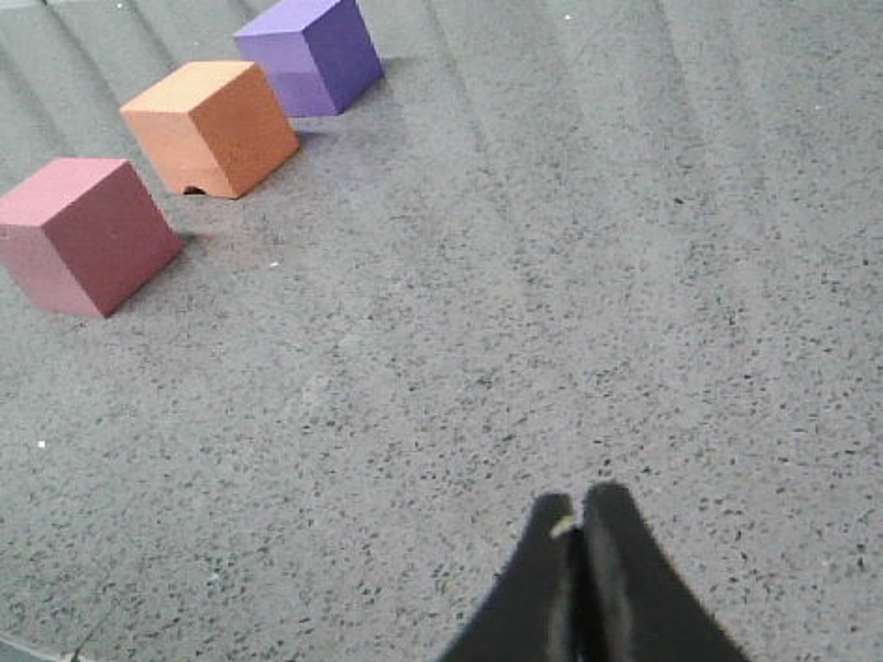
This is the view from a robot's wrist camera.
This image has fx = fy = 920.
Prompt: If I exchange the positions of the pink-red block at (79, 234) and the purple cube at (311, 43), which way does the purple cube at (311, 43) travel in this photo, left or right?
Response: Left

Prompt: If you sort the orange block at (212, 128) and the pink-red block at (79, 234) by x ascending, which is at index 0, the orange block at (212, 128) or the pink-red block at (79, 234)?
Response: The pink-red block

